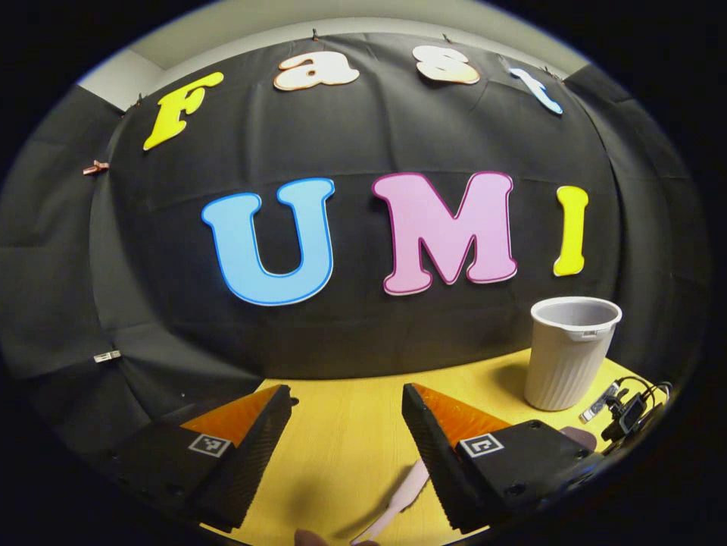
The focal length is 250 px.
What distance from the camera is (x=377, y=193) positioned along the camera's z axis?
48.6 centimetres

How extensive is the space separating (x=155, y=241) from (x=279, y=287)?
42.4cm

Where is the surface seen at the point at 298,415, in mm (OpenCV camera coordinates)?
(-149, 391, 477)

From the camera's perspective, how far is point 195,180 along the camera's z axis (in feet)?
1.544

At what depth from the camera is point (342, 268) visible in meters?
0.525

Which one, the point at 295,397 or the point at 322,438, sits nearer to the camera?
the point at 322,438

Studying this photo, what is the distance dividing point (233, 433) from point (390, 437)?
0.454 m

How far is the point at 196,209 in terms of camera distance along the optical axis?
19.04 inches

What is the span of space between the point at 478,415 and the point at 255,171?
59.6 cm

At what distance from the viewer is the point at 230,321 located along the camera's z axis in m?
0.542

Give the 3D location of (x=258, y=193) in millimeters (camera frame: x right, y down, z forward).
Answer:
(-232, -204, 481)

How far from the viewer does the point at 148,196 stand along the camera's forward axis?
471 mm

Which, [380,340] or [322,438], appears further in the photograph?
[380,340]

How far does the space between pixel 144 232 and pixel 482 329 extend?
1.025 m

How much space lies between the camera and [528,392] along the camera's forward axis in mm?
405

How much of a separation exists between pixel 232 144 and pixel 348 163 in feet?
0.997

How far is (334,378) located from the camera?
627 millimetres

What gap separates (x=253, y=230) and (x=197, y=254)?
180mm

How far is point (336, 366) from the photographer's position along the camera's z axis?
0.607 m

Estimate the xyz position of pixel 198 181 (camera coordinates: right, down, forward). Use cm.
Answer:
(-41.5, -27.1, 47.2)
